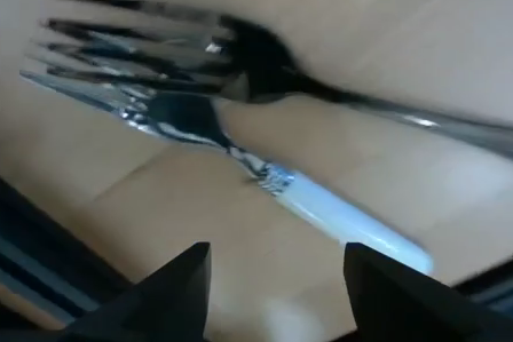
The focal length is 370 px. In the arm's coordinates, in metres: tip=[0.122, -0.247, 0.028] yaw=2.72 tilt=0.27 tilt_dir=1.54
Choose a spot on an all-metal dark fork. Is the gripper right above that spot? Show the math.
All-metal dark fork: pixel (233, 61)
Spot straight below the gripper: (259, 186)
Offset right in the picture ≈ -0.009 m
Offset up in the picture ≈ 0.047 m
Picture right, in the arm's axes = (cos(yaw), sin(yaw)) = (cos(2.72), sin(2.72)) = (-0.912, 0.409)
Picture up, in the arm's axes = (-sin(yaw), cos(yaw)) = (-0.409, -0.912)
Move = offset right × picture right + offset up × picture up = -0.009 × (-0.912, 0.409) + 0.047 × (-0.409, -0.912) = (-0.011, -0.047) m
New position = tip + move = (0.122, -0.247) + (-0.011, -0.047) = (0.111, -0.294) m
Distance to move = √((-0.011)² + (-0.047)²) = 0.048 m
Lined up (within 0.02 m)? 0.048 ≥ 0.02, so no
